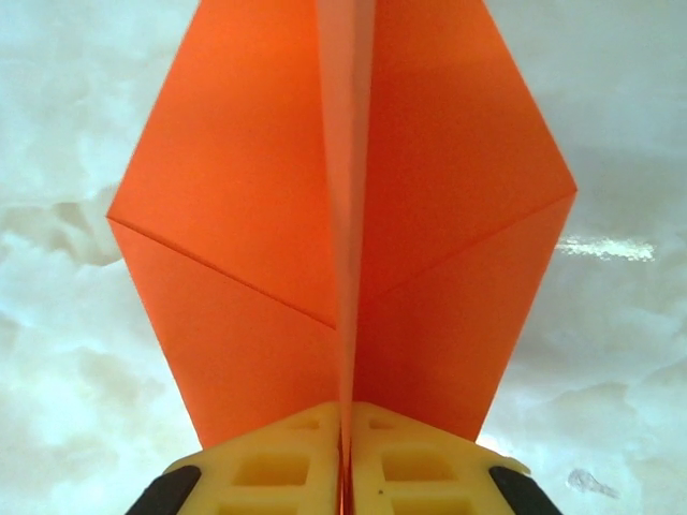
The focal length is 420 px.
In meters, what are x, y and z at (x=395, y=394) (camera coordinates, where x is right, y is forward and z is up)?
(0.012, 0.099, -0.031)

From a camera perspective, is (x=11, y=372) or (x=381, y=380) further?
(x=11, y=372)

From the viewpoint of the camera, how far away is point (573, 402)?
120mm

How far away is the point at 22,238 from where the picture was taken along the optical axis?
13.7 cm

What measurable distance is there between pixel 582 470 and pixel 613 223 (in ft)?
0.236

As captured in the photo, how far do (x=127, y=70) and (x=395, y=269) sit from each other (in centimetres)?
10.1

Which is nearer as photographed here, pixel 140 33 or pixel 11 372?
pixel 140 33

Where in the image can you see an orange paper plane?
(344, 216)

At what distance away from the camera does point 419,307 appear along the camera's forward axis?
3.83 inches

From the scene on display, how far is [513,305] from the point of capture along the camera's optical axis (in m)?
0.104

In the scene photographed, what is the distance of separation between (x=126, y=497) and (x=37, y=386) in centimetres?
4.9

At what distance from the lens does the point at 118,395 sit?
0.459 ft

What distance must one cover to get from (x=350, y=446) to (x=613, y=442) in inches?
3.62

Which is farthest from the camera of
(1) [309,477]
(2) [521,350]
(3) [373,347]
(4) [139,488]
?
(4) [139,488]

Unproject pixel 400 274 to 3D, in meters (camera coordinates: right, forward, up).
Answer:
(0.013, 0.096, -0.003)

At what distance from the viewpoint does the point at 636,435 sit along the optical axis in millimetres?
119

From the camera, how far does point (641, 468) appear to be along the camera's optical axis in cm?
12.0

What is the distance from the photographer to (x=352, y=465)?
0.209 feet
